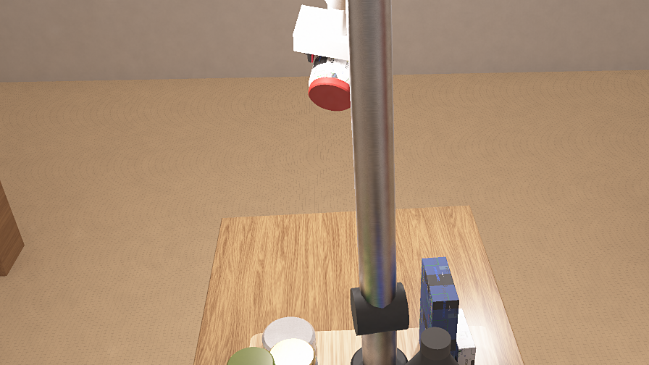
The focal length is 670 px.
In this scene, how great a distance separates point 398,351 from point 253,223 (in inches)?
18.65

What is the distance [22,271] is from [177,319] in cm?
70.5

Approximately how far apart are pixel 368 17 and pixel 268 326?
1.827ft

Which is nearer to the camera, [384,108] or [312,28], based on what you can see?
[384,108]

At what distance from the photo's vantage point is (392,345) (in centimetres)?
95.9

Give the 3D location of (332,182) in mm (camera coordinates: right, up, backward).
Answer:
(37, -2, -2947)

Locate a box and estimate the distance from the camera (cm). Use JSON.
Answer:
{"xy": [438, 298], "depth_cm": 91.3}

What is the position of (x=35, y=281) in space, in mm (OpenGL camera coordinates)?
(-1075, -368, -2490)

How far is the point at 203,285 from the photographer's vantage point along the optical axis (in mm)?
2421

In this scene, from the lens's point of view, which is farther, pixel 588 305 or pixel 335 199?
pixel 335 199

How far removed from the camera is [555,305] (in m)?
2.245

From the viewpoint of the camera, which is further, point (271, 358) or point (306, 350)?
point (306, 350)

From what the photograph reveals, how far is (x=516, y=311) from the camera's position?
223.2 cm

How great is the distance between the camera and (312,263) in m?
1.257

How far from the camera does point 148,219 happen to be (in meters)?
2.785

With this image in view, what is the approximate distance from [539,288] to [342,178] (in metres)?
1.008

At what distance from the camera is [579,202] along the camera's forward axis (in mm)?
2729

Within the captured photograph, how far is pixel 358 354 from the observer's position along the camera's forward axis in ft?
3.341
